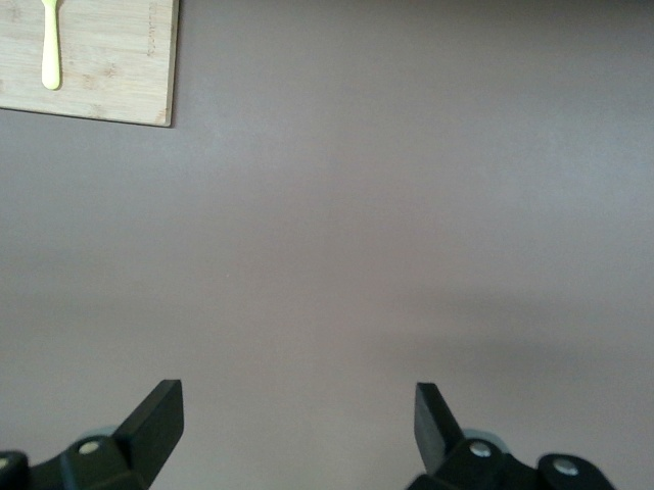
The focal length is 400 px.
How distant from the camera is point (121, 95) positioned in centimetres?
53.9

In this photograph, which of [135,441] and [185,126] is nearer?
[135,441]

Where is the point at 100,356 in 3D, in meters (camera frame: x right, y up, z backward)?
(-0.354, -0.171, -0.606)

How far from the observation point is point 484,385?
0.59m

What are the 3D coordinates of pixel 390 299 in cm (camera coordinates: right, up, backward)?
(8.9, -7.7, -57.6)

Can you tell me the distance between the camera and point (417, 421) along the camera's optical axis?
0.15m

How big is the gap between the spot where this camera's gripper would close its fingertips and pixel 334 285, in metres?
0.41

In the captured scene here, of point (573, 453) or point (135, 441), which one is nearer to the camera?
point (135, 441)

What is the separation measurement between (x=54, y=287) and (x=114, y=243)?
0.12 metres

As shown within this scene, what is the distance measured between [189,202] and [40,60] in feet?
0.90

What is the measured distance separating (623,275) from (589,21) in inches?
13.69

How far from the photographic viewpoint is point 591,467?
0.313 ft

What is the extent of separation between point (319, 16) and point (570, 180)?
0.41 m

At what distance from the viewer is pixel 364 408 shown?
601mm

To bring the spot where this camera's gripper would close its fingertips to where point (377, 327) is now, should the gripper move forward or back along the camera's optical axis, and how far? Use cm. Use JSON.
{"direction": "forward", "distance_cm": 41.8}

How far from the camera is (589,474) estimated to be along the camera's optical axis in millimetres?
91

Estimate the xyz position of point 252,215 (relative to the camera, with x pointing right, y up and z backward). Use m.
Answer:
(-0.110, 0.044, -0.567)

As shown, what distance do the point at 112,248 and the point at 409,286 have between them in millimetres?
439

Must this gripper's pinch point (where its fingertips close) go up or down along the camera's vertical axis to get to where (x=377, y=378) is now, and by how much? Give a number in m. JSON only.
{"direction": "down", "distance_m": 0.138}

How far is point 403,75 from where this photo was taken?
0.53 meters

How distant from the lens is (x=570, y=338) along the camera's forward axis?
574 millimetres

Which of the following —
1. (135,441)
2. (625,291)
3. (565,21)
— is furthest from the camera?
(625,291)

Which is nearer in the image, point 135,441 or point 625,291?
point 135,441

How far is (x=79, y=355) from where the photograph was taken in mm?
607

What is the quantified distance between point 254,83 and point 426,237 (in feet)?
1.05

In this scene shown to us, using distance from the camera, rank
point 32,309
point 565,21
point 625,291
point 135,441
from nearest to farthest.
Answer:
point 135,441 < point 565,21 < point 625,291 < point 32,309

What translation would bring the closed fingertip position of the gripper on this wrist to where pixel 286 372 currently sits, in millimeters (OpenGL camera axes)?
(-54, -130, -434)
